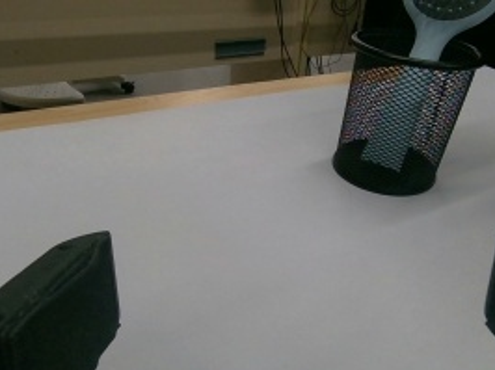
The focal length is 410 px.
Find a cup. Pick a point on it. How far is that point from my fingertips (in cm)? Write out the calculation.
Where the fingertips would meet: at (291, 249), depth ~ 11.4 cm
Cup: at (408, 92), depth ~ 25.8 cm
Forward = object depth - fingertip depth = 25.8 - 11.4 = 14.4 cm
Right of the fingertips ~ 8.7 cm
Down from the fingertips ~ -9.2 cm
Straight-line distance = sqrt(forward**2 + right**2 + down**2) = sqrt(14.4**2 + 8.7**2 + (-9.2)**2) = 19.2 cm
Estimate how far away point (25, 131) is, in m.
0.349
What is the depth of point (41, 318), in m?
0.065
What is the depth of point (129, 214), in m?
0.262
